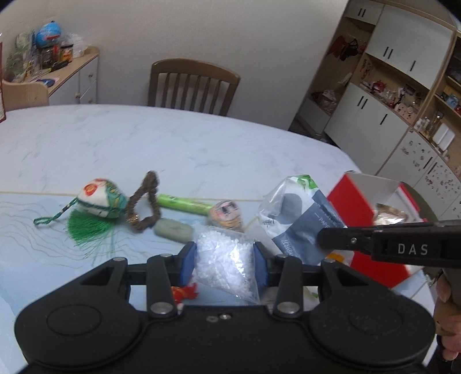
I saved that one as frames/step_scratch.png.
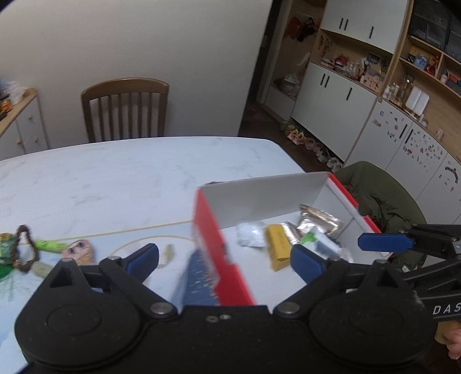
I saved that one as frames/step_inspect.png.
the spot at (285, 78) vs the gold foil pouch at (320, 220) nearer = gold foil pouch at (320, 220)
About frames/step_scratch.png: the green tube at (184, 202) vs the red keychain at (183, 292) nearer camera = red keychain
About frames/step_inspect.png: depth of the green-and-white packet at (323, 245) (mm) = 317
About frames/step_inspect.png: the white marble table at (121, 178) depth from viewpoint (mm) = 425
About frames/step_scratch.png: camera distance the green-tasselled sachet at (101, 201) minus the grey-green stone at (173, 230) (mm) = -38
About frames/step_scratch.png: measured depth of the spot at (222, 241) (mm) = 153
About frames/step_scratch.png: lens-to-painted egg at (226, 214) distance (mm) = 289
